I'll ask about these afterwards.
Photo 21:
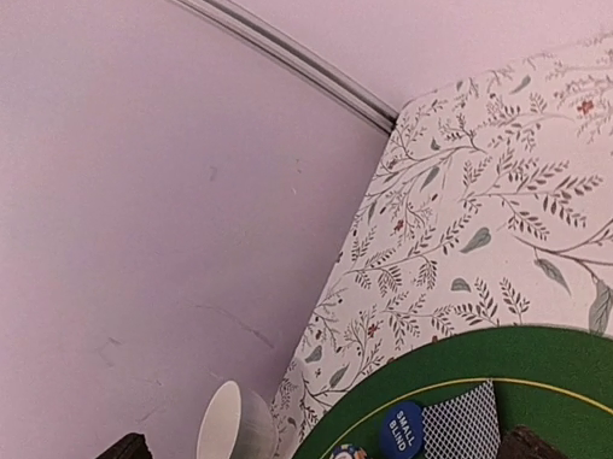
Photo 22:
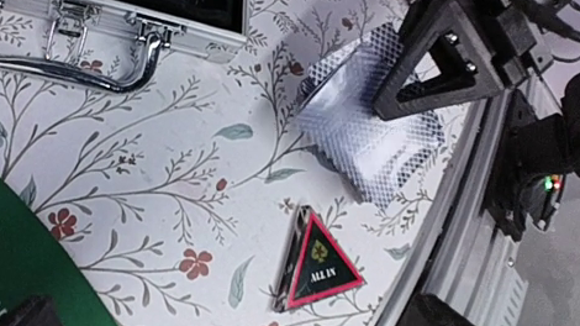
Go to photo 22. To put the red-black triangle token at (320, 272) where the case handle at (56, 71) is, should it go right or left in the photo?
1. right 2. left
2
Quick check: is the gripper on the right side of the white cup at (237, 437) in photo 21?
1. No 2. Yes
2
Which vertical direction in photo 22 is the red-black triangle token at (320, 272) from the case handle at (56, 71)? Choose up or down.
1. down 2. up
1
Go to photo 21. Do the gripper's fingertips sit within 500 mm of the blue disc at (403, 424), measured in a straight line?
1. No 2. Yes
2
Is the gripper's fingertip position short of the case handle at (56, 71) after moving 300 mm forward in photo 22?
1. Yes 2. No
2
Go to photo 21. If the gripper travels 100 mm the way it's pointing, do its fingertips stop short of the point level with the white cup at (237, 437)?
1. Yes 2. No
1
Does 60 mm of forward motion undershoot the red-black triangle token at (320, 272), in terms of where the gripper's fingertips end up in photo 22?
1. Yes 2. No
1
